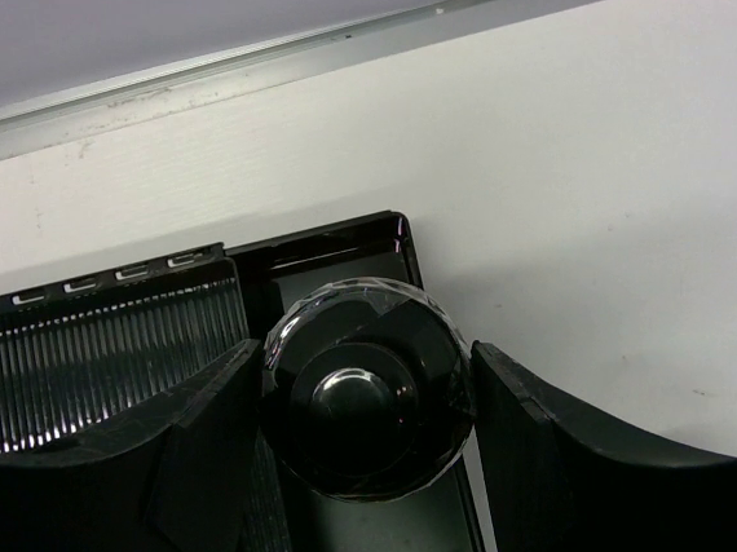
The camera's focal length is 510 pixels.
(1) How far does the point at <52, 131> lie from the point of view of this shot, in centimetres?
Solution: Somewhere near 32.2 cm.
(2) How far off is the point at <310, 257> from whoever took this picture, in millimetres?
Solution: Depth: 285 mm.
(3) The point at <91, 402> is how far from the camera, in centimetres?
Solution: Depth: 28.1 cm.
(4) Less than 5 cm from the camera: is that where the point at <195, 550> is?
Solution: nope
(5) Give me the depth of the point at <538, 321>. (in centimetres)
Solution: I'd estimate 29.1 cm.
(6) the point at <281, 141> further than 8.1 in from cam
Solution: yep
